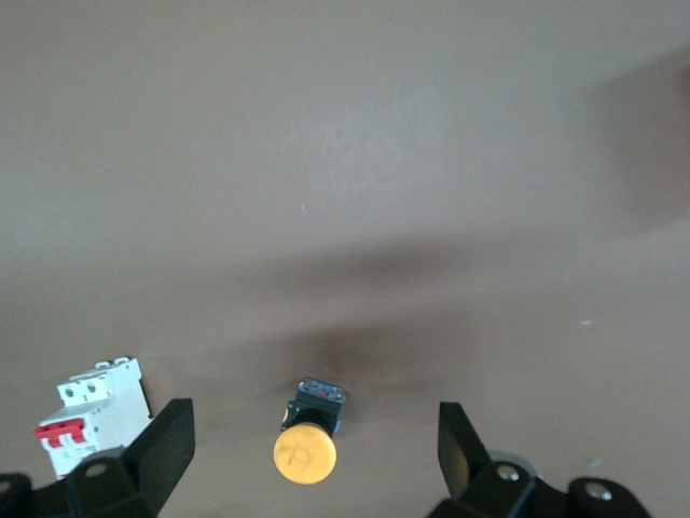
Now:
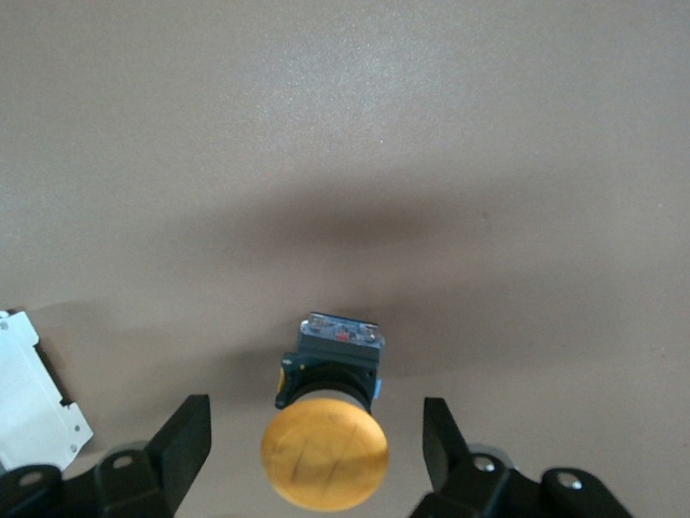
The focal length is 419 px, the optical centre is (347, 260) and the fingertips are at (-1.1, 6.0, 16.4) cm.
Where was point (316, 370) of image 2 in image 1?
[305, 412]
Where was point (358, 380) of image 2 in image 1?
[326, 420]
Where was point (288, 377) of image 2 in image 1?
[289, 414]
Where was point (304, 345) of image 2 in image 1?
[299, 398]
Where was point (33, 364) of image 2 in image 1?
[138, 392]
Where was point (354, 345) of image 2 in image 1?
[327, 400]
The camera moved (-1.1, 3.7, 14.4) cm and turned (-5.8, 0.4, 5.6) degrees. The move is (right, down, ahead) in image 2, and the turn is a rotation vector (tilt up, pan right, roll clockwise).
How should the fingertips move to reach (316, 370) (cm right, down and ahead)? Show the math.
In image 1: (305, 412)
Lens distortion: small
With the camera's turn undone = (305, 412) rotated by (5.8, -0.4, -5.6) degrees = (316, 369)
Disparity in y = 369 - 370 = -1 px, too small to triangulate
Depth ≈ 15.9 cm
Right of the camera = (x - centre x) × depth / focal length = (316 - 347) × 15.9 / 419 = -1.2 cm
Down from the camera = (y - centre y) × depth / focal length = (370 - 260) × 15.9 / 419 = 4.2 cm
Offset = (right, down, depth) - fingertips = (-1.2, 4.2, 15.9) - (-1.1, 6.0, 16.4) = (-0.1, -1.8, -0.5) cm
Between the fingers? no
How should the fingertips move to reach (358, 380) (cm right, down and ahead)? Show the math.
In image 1: (326, 420)
Lens distortion: small
With the camera's turn undone = (326, 420) rotated by (5.8, -0.4, -5.6) degrees = (337, 375)
Disparity in x = 337 - 358 = -21 px
Pixels from centre = 337 - 347 = -10 px
Depth = (focal length × move right - pixels from centre × move ahead) / disparity = (419 × (-1.1) - (-10) × 14.4) / (-21) = (-460.9 - (-144)) / (-21) = -316.9 / (-21) = 15.1 cm
Right of the camera = (x - centre x) × depth / focal length = (358 - 347) × 15.1 / 419 = 0.4 cm
Down from the camera = (y - centre y) × depth / focal length = (380 - 260) × 15.1 / 419 = 4.3 cm
Offset = (right, down, depth) - fingertips = (0.4, 4.3, 15.1) - (-1.1, 6.0, 16.4) = (1.5, -1.7, -1.3) cm
Between the fingers? maybe
